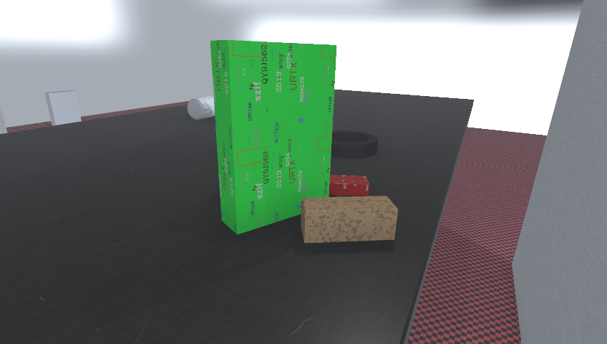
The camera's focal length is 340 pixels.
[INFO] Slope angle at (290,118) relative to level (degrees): 90
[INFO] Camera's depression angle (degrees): 20
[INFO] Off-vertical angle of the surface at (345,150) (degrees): 0
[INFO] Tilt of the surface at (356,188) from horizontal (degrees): 90
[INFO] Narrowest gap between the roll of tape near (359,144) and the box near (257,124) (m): 0.172
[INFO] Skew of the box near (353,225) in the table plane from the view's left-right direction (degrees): 6
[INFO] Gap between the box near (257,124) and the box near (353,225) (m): 0.023
